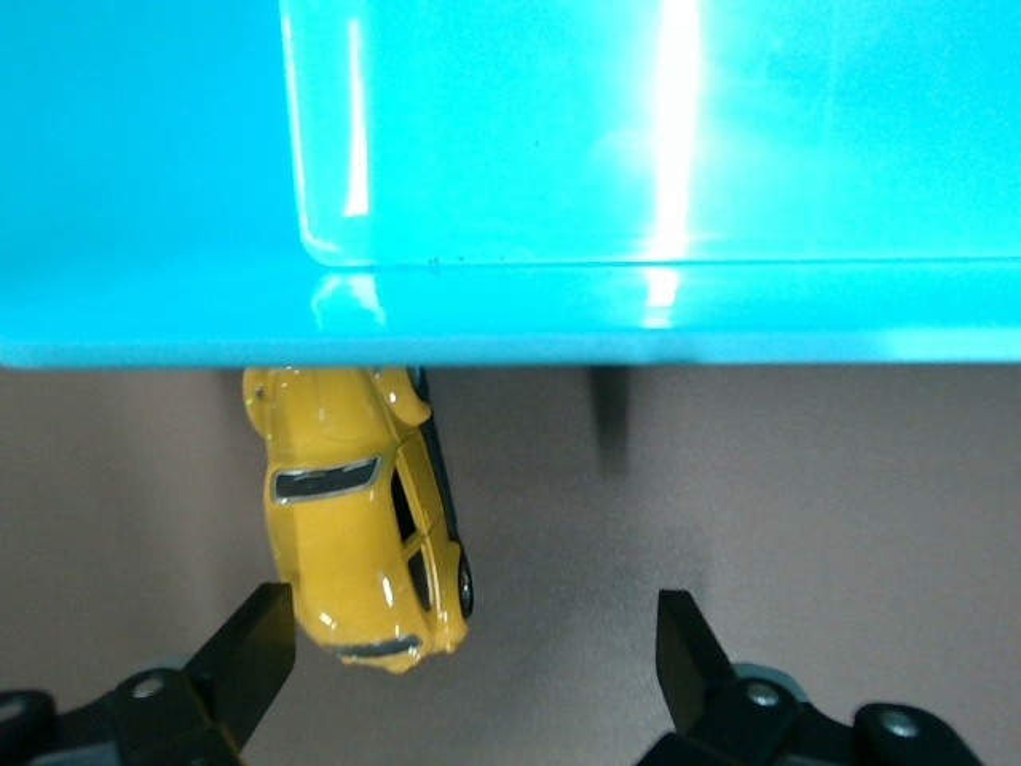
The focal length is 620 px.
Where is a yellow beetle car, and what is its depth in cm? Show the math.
Pixel: (359, 506)
Edge pixels: (270, 533), (449, 491)
Size in pixels = sqrt((449 - 270)**2 + (533 - 491)**2) = 184 px
True size ~ 5.1 cm
Distance from the camera = focal length * true size / size in pixels = 620 * 5.1 / 184 = 17.2 cm
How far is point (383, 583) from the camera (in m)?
0.167
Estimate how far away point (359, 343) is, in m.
0.092
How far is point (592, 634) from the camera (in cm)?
19.6
